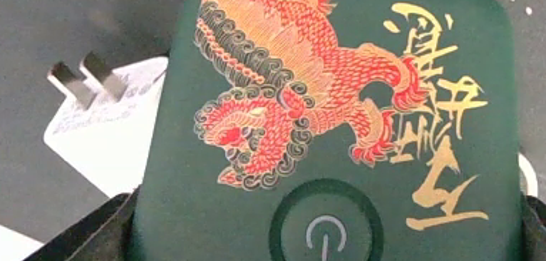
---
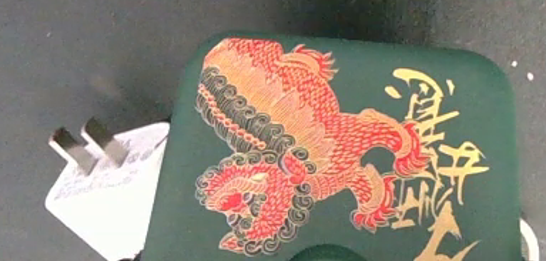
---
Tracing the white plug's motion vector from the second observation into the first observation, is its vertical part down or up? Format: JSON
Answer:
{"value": "up"}
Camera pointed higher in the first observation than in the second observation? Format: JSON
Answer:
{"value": "no"}
